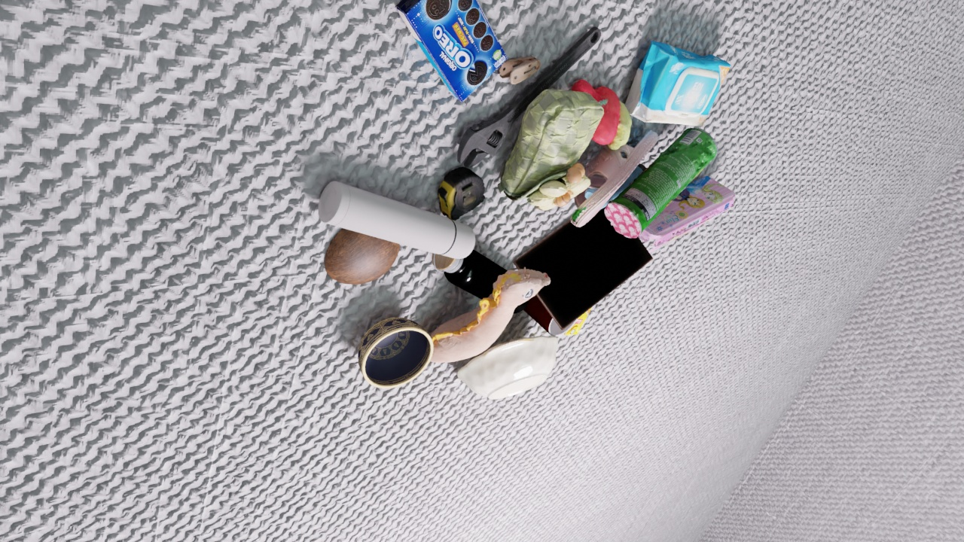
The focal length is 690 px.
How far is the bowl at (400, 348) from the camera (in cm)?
103.2
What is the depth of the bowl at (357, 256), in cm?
93.0
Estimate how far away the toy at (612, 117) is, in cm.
102.5
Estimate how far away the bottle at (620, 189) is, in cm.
117.8
